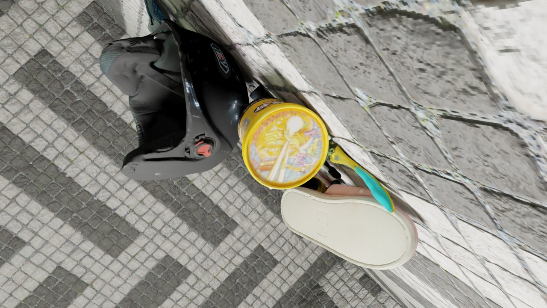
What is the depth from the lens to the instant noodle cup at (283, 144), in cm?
56.8
